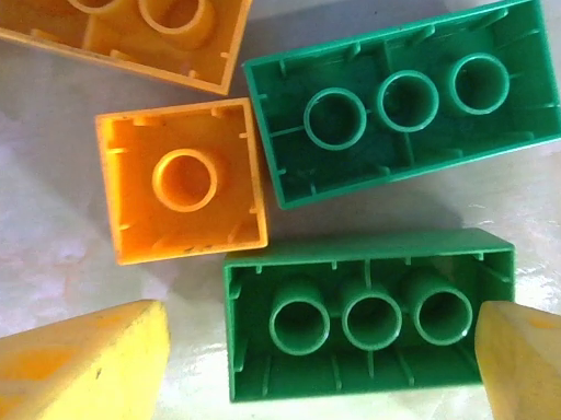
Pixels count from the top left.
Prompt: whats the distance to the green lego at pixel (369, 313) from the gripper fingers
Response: About 1.5 cm.

